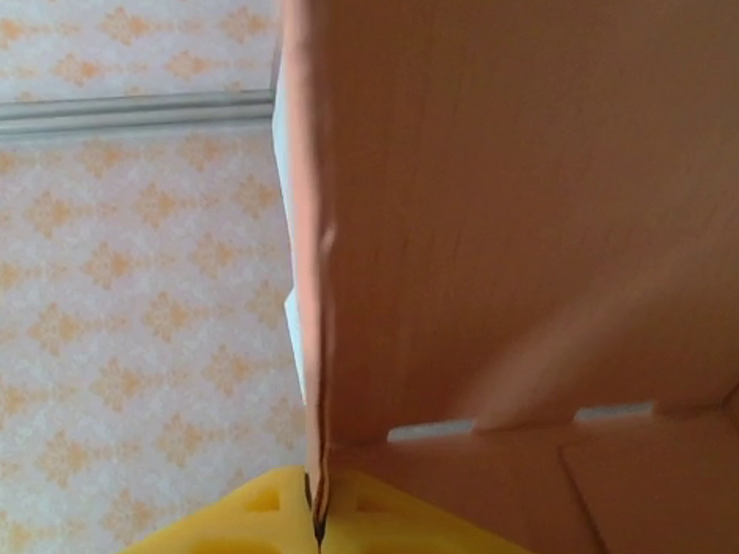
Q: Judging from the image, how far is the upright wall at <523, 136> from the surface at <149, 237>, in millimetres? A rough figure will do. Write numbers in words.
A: seven hundred eight millimetres
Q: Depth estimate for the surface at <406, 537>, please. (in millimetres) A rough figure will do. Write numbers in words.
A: seventy-one millimetres
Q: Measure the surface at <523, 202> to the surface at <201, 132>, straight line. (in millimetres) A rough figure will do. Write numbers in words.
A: seven hundred fifty-four millimetres
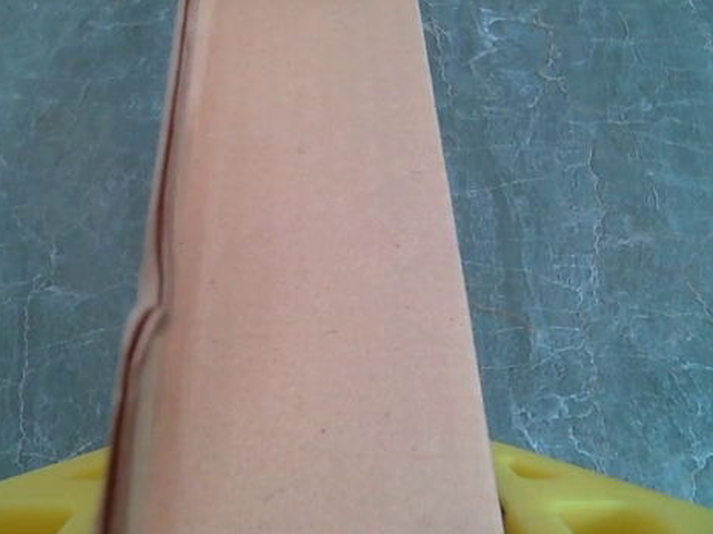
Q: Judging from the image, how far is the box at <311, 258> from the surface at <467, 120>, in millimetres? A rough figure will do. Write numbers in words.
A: one hundred sixty-four millimetres
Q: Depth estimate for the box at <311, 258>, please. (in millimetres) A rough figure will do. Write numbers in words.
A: eighty-two millimetres
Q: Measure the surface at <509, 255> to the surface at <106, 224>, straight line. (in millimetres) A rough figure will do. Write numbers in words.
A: one hundred thirty-four millimetres
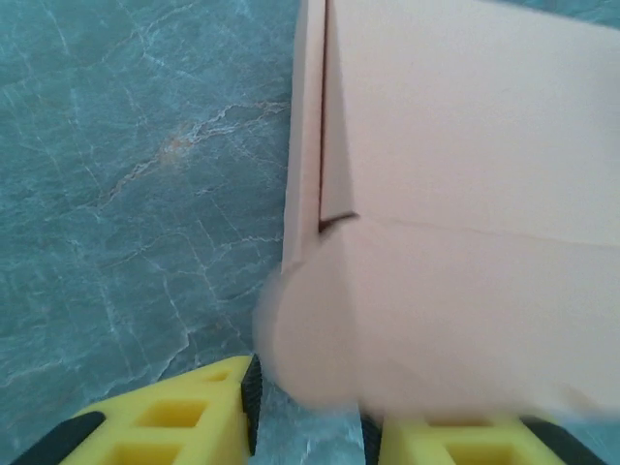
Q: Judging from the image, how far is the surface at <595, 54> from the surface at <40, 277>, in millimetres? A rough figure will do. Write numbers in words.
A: two hundred fourteen millimetres
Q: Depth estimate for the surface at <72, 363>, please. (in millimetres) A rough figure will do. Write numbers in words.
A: one hundred twenty-nine millimetres
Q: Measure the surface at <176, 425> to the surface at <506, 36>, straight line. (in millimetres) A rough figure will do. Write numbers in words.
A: one hundred fifty-three millimetres
